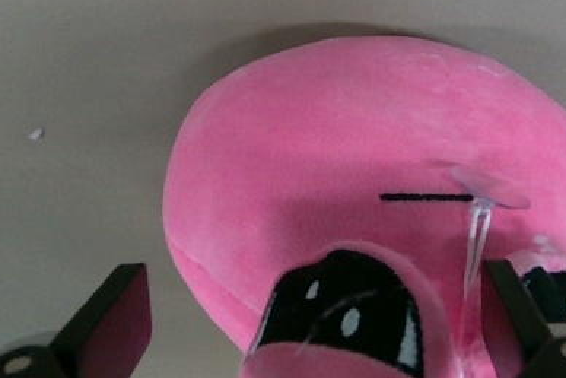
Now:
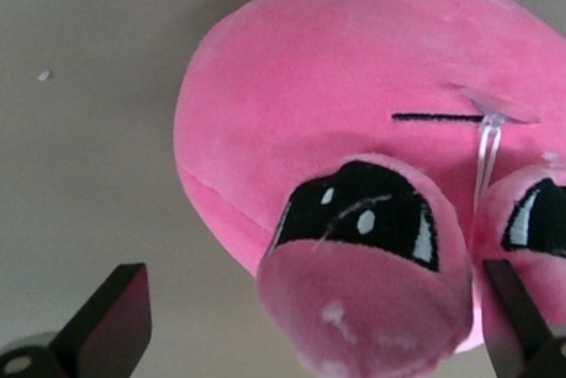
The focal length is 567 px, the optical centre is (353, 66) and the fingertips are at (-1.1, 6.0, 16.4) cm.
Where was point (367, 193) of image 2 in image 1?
[352, 288]
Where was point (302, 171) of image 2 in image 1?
[290, 253]
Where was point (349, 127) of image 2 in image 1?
[337, 208]
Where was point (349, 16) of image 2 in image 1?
[338, 89]
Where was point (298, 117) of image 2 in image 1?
[286, 196]
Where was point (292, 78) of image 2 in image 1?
[280, 154]
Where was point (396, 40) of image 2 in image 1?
[385, 114]
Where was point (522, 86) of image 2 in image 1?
[513, 161]
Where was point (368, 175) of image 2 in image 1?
[354, 267]
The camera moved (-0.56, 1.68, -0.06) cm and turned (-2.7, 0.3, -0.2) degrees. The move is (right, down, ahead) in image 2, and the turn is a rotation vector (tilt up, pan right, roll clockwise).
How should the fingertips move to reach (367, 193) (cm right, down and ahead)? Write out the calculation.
In image 1: (352, 288)
Lens distortion: small
With the camera's turn undone = (352, 288) rotated by (2.7, -0.3, 0.2) degrees = (348, 258)
Parallax in y = 258 - 193 = 65 px
Pixels from centre = 258 - 66 = 192 px
Depth = (focal length * move down - pixels from centre * move ahead) / parallax = (567 * 1.68 - 192 * (-0.06)) / 65 = (952.56 - (-11.52)) / 65 = 964.08 / 65 = 14.8 cm
Right of the camera = (x - centre x) * depth / focal length = (367 - 353) * 14.8 / 567 = 0.4 cm
Down from the camera = (y - centre y) * depth / focal length = (193 - 66) * 14.8 / 567 = 3.3 cm
Offset = (right, down, depth) - fingertips = (0.4, 3.3, 14.8) - (-1.1, 6.0, 16.4) = (1.5, -2.7, -1.6) cm
Between the fingers? no
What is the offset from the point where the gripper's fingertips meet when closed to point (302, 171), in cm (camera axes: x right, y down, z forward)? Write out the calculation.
In image 1: (290, 253)
Lens distortion: small
With the camera's turn undone = (290, 253) rotated by (2.7, -0.3, 0.2) degrees = (287, 224)
Parallax in y = 224 - 171 = 53 px
Pixels from centre = 224 - 66 = 158 px
Depth = (focal length * move down - pixels from centre * move ahead) / parallax = (567 * 1.68 - 158 * (-0.06)) / 53 = (952.56 - (-9.48)) / 53 = 962.04 / 53 = 18.2 cm
Right of the camera = (x - centre x) * depth / focal length = (302 - 353) * 18.2 / 567 = -1.6 cm
Down from the camera = (y - centre y) * depth / focal length = (171 - 66) * 18.2 / 567 = 3.4 cm
Offset = (right, down, depth) - fingertips = (-1.6, 3.4, 18.2) - (-1.1, 6.0, 16.4) = (-0.5, -2.6, 1.8) cm
Between the fingers? no
